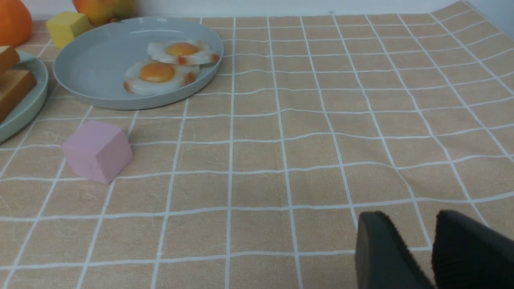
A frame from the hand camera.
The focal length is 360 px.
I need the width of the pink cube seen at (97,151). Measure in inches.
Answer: about 2.1 inches
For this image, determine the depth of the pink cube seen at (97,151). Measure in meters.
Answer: about 0.279 meters
